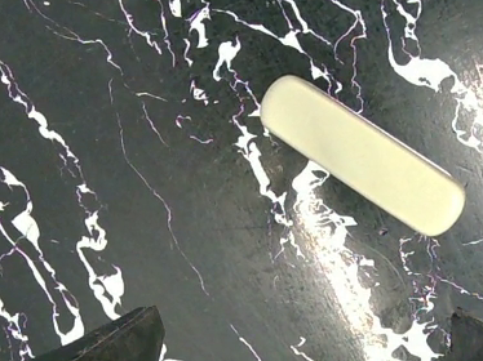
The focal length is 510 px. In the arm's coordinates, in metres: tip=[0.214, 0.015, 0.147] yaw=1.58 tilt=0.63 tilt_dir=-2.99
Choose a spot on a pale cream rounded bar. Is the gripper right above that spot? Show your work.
Pale cream rounded bar: at (368, 160)
Spot straight below the gripper: (330, 230)
Offset right in the image ≈ 0.019 m
Offset up in the image ≈ 0.042 m
Image right, in the arm's axes = (cos(yaw), sin(yaw)) = (cos(1.58), sin(1.58)) = (-0.009, 1.000)
Image up, in the arm's axes = (-sin(yaw), cos(yaw)) = (-1.000, -0.009)
Move = offset right × image right + offset up × image up = 0.019 × (-0.009, 1.000) + 0.042 × (-1.000, -0.009) = (-0.042, 0.019) m
New position = tip + move = (0.214, 0.015) + (-0.042, 0.019) = (0.172, 0.034) m
Length of the move = √((-0.042)² + 0.019²) = 0.046 m
Lined up (within 0.02 m)? 0.046 ≥ 0.02, so no
